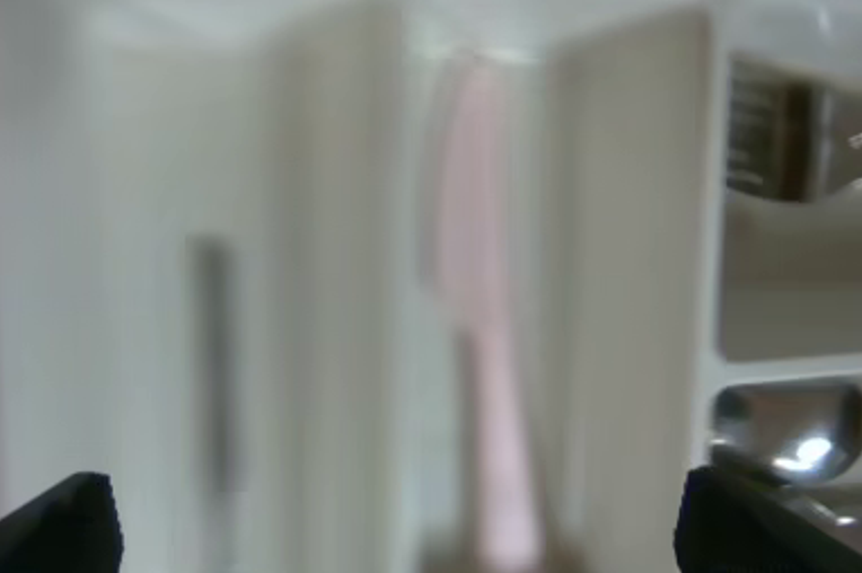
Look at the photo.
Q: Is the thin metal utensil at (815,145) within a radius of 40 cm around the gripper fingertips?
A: yep
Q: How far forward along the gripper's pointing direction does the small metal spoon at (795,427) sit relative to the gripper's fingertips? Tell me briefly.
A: Approximately 12.4 cm.
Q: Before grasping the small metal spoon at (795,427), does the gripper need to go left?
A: nope
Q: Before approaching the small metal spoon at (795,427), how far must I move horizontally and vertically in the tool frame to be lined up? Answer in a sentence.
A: It's 13.3 cm right and 9.0 cm down in the gripper's frame.
